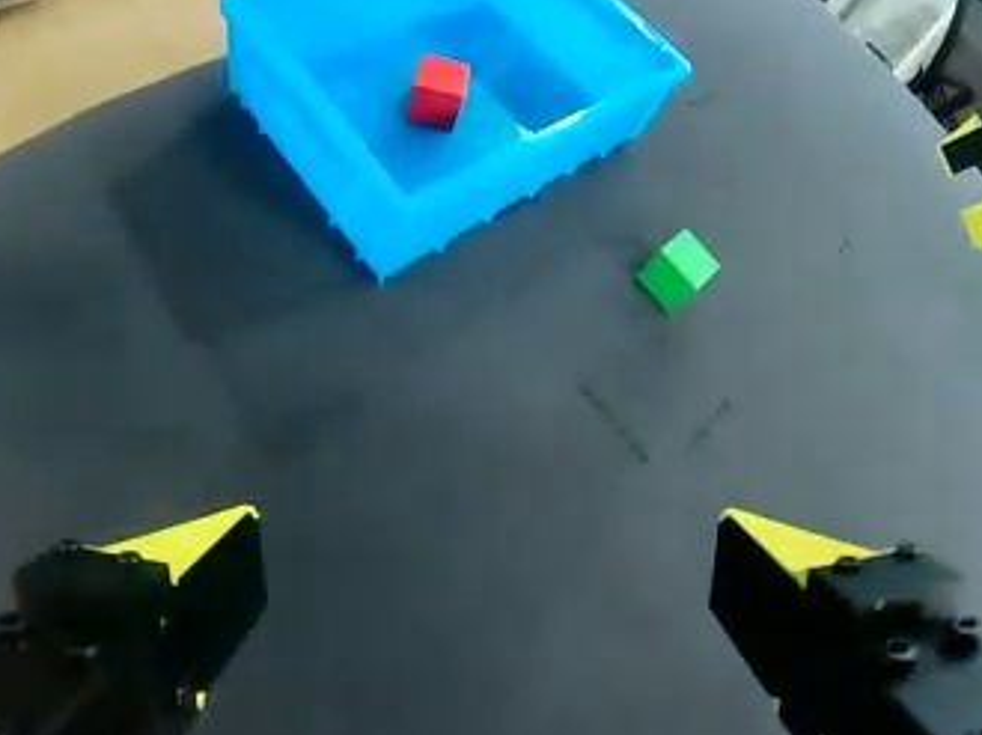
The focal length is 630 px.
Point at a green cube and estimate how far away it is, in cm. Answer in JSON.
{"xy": [679, 269], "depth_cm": 32.5}
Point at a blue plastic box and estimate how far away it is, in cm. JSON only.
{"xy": [572, 75], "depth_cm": 41.6}
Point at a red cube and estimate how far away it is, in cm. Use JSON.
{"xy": [441, 81], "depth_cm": 33.4}
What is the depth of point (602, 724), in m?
0.224
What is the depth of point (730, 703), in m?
0.242
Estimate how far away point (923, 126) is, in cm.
61.5
